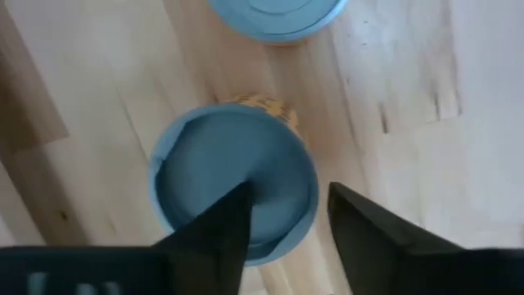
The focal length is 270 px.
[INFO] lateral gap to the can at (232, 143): 22 mm left
